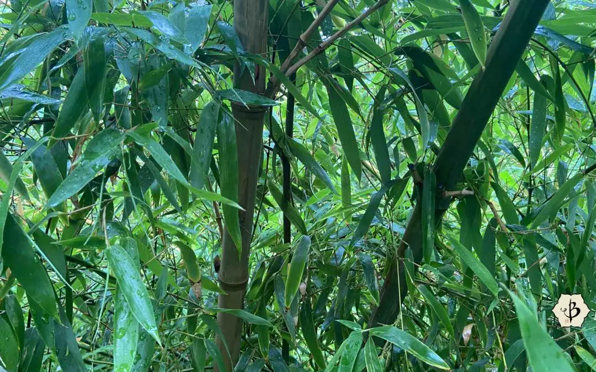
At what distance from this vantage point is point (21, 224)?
38 centimetres

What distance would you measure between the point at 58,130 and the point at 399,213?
0.58 m

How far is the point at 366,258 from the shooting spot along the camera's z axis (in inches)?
22.1

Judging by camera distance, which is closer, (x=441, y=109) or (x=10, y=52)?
(x=10, y=52)

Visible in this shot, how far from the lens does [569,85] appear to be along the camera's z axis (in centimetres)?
75

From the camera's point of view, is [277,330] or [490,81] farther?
[277,330]

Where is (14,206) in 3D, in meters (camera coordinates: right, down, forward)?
(-0.31, 0.02, 0.50)

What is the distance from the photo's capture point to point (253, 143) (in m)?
0.46

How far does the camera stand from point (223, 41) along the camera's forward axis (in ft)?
1.53

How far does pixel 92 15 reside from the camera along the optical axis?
0.97 ft

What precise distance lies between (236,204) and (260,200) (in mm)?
338

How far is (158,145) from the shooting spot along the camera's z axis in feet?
0.94

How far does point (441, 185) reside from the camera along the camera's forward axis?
1.57 feet

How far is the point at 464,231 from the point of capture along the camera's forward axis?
1.80ft

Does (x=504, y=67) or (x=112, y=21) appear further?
(x=504, y=67)

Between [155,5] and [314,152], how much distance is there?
356 mm

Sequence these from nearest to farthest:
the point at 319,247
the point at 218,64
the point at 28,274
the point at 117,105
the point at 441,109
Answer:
1. the point at 28,274
2. the point at 117,105
3. the point at 218,64
4. the point at 441,109
5. the point at 319,247

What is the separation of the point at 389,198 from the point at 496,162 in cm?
64

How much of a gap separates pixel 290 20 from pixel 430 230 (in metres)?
0.27

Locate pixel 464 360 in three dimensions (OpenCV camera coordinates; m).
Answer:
(0.22, 0.23, 0.60)

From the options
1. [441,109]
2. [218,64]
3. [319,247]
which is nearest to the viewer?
[218,64]

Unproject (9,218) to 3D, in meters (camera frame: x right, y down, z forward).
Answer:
(-0.18, 0.02, 0.29)

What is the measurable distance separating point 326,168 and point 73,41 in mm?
409
